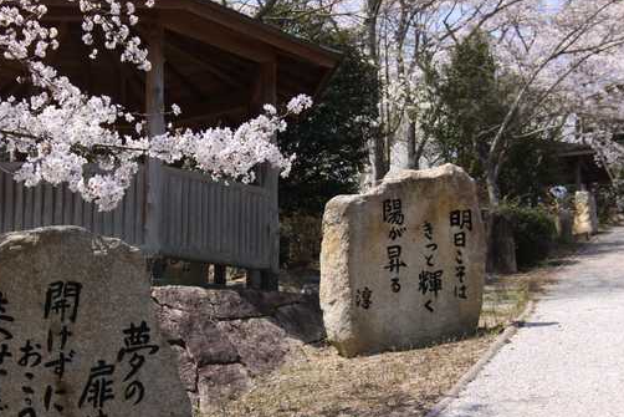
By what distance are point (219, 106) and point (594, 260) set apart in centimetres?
1042

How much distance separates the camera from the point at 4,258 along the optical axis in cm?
429

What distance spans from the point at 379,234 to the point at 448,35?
12.7 meters

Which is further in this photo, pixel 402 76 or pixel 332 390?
pixel 402 76

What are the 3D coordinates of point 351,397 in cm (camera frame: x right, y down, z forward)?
(34, 163, 744)

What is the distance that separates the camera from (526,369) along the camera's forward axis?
7.88 metres

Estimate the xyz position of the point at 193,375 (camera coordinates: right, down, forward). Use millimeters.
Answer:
(-1176, 1651, 8459)

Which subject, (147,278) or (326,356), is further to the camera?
(326,356)

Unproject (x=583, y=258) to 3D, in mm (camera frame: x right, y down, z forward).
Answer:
(6190, 1144, 20121)

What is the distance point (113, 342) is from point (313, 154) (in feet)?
35.7

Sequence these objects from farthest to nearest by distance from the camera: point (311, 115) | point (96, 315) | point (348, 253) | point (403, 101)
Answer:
point (403, 101)
point (311, 115)
point (348, 253)
point (96, 315)

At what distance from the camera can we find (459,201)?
31.6 ft

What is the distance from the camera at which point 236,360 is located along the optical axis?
8.94 meters

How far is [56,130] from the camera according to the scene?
6.44 meters

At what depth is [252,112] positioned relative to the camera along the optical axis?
11.3 meters

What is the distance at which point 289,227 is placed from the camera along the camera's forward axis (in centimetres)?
1613

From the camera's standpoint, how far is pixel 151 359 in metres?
4.68

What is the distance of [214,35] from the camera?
9.76 m

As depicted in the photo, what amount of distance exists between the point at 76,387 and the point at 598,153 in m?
24.6

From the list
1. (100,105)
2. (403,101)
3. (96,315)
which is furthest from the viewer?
(403,101)

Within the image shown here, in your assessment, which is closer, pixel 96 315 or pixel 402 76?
pixel 96 315

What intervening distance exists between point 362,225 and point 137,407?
16.9 ft

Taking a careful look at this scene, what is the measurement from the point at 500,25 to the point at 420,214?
14.7 metres
